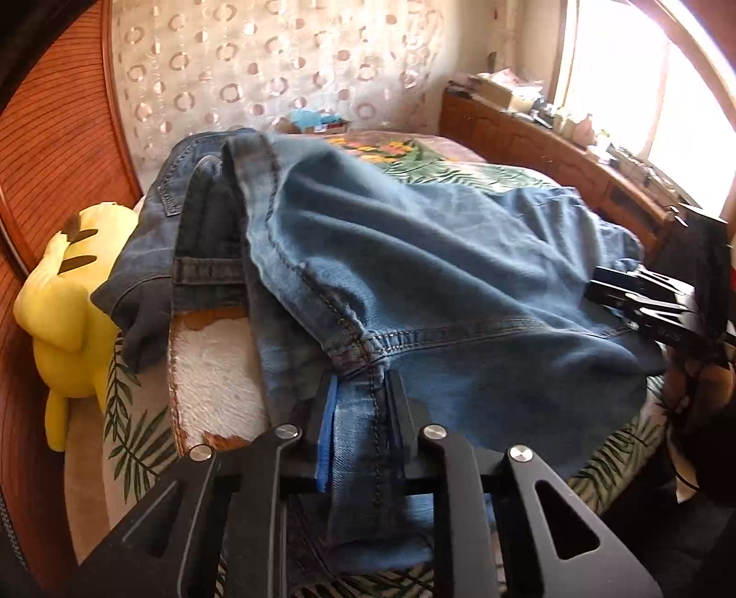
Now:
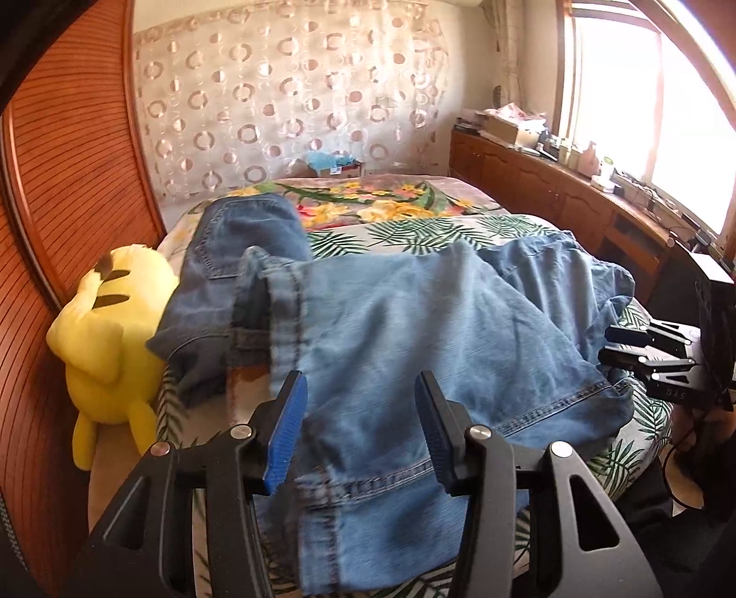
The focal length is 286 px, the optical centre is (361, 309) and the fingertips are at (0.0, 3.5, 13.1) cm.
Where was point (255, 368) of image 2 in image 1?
[207, 312]
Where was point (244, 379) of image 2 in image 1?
[188, 328]
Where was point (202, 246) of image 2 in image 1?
[165, 185]
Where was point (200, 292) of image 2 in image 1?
[155, 232]
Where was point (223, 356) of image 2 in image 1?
[167, 301]
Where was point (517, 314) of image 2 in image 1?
[529, 253]
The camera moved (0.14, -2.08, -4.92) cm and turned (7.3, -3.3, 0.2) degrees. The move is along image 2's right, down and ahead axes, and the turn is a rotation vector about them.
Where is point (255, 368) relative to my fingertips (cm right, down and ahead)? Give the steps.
Same point in image 1: (207, 312)
Lens distortion: too large to triangulate
Depth ~ 17.1 cm
Right of the camera ~ -6.8 cm
Down from the camera ~ 3.8 cm
Offset = (right, down, depth) - fingertips = (-6.8, 3.8, 17.1) - (0.0, 3.5, 13.1) = (-6.8, 0.3, 4.0) cm
Between the fingers? no
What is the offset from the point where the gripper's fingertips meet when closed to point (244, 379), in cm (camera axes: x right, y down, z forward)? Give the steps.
Same point in image 1: (188, 328)
Lens distortion: too large to triangulate
Depth ~ 16.6 cm
Right of the camera ~ -7.5 cm
Down from the camera ~ 4.4 cm
Offset = (right, down, depth) - fingertips = (-7.5, 4.4, 16.6) - (0.0, 3.5, 13.1) = (-7.5, 0.9, 3.5) cm
Between the fingers? no
